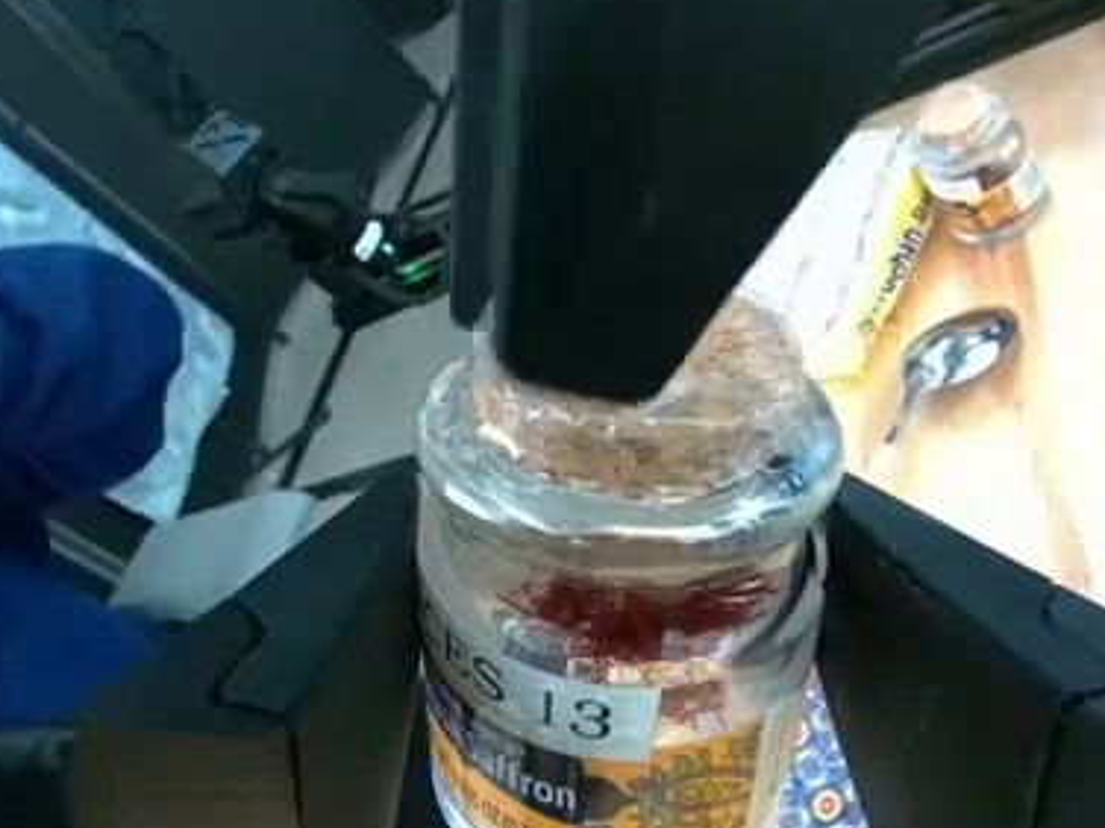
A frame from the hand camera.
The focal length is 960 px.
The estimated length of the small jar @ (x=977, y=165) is seven centimetres.
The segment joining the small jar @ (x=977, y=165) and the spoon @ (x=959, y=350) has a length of eight centimetres.
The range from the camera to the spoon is thirty-six centimetres.
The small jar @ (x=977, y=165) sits thirty-seven centimetres from the camera.
